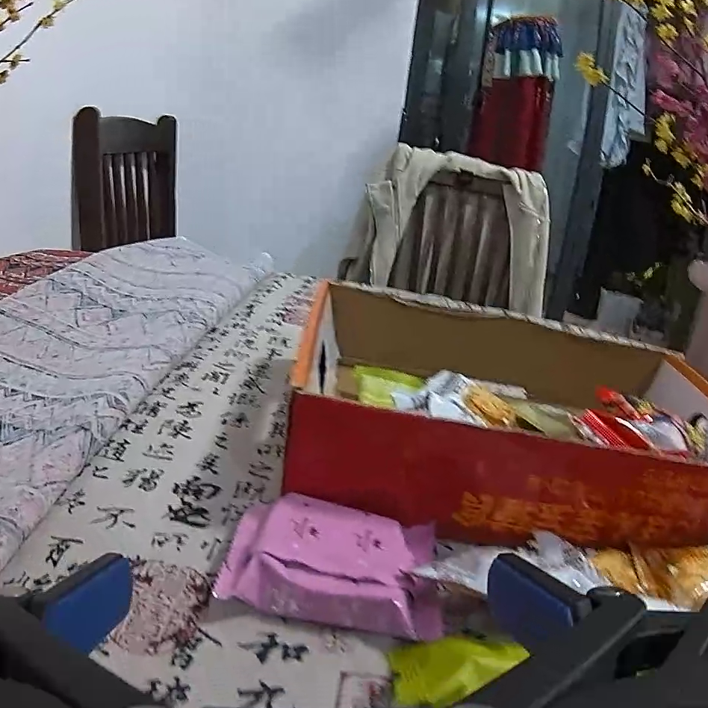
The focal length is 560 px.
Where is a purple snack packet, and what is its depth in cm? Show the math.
Location: (302, 556)
Edge pixels: (231, 544), (423, 581)
Size in pixels = sqrt((423 - 231)**2 + (581 - 544)**2) = 196 px
Real size ~ 8.4 cm
Distance from the camera = focal length * real size / size in pixels = 560 * 8.4 / 196 = 24.0 cm
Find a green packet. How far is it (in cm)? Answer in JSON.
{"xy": [438, 674], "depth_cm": 17.0}
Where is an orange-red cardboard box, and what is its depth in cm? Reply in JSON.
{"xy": [414, 468], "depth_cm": 26.0}
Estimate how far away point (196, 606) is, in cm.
22.3
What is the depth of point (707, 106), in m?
0.498
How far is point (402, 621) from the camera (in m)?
0.213
